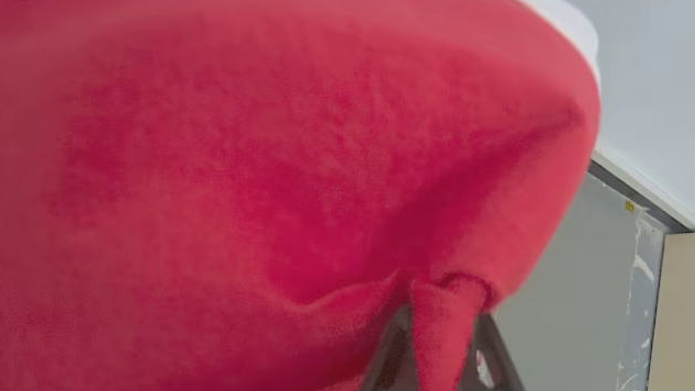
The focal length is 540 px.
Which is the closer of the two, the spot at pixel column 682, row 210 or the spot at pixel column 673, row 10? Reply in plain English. Comparing the spot at pixel column 682, row 210 with the spot at pixel column 673, row 10, the nearer to the camera is the spot at pixel column 673, row 10.
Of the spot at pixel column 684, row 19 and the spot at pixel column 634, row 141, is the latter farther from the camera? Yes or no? yes
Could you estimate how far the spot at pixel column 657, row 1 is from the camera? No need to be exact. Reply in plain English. The spot at pixel column 657, row 1 sits 49 centimeters from the camera.
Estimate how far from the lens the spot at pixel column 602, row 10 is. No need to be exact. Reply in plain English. Along the camera's viewing axis, the spot at pixel column 602, row 10 is 52 centimeters out.
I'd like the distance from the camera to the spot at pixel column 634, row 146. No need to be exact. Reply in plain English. From the viewpoint of this photo, the spot at pixel column 634, row 146 is 69 centimeters away.
